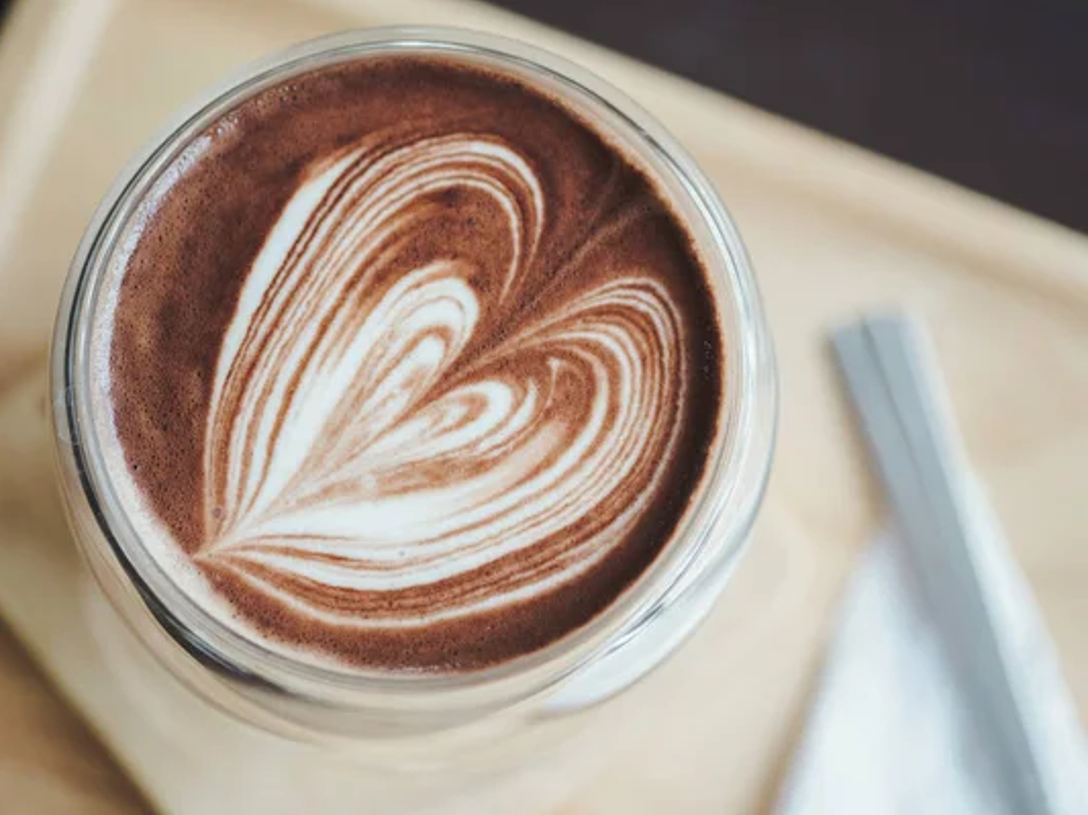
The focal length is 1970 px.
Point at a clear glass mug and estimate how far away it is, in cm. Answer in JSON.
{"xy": [425, 697], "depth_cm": 22.2}
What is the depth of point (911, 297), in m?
0.272
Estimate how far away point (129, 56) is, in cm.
27.7
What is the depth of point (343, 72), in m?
0.245
